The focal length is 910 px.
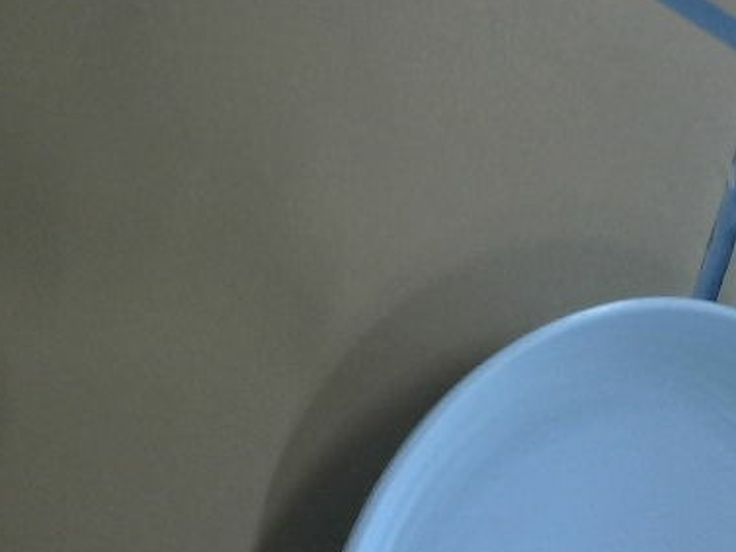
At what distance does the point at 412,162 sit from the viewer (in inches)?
10.77

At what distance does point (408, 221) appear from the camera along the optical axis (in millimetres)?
273

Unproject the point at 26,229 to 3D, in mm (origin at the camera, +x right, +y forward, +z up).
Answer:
(-86, 232, 12)

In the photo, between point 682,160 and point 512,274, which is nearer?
point 512,274

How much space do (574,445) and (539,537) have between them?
2.9 cm

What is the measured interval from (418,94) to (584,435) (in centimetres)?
11.7

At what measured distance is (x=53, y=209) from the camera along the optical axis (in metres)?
0.235

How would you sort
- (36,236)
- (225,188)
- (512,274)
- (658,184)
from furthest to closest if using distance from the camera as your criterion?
(658,184), (512,274), (225,188), (36,236)

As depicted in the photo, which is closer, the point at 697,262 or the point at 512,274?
the point at 512,274

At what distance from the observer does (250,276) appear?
0.256 m

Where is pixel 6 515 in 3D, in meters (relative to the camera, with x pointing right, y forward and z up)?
(-0.089, 0.230, -0.059)

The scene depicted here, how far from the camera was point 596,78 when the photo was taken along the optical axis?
0.297 metres

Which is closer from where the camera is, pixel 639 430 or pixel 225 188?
pixel 225 188

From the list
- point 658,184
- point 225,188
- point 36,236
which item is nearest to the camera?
point 36,236

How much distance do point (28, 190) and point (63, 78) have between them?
0.100 ft

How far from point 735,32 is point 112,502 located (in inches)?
10.13

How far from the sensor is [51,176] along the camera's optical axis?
23.5cm

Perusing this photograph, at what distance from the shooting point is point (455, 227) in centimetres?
27.8

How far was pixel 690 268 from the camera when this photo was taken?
310 mm

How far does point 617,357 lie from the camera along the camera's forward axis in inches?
10.68

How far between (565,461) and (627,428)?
2.4 cm

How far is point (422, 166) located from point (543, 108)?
0.157ft

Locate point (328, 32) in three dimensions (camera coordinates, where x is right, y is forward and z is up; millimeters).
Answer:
(-11, 265, 72)
